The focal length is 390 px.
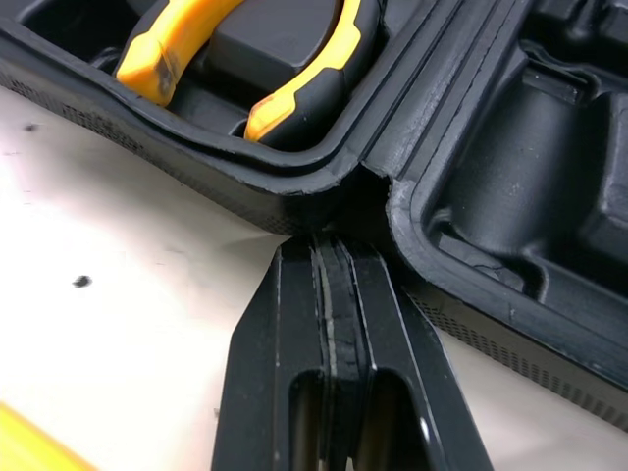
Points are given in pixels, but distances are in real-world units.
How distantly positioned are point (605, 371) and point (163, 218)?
10.0cm

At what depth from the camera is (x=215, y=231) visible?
0.102 m

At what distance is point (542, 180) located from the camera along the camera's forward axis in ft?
0.332

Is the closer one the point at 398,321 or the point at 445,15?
the point at 398,321

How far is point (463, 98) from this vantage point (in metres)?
0.084

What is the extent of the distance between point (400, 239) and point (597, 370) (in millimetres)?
38

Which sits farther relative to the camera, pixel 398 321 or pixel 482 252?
pixel 482 252

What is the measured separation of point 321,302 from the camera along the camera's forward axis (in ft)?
0.212

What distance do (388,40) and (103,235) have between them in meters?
0.088

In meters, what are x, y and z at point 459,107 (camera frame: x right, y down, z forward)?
(0.032, -0.027, 0.083)

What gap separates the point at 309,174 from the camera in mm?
73

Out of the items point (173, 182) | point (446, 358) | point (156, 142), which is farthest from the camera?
point (173, 182)

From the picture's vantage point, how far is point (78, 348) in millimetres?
89

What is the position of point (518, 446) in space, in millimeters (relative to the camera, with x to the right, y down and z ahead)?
(45, 46, 82)

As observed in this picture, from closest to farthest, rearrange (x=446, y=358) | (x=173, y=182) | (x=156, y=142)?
(x=446, y=358) → (x=156, y=142) → (x=173, y=182)

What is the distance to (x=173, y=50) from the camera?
92 millimetres

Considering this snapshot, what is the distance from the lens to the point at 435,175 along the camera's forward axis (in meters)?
0.076

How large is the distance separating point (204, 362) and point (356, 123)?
62mm

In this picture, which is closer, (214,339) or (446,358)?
(446,358)

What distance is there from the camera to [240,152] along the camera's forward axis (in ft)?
0.238

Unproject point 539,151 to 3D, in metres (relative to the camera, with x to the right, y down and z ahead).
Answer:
(0.063, -0.023, 0.106)

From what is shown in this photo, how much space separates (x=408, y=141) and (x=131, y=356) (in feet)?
0.253
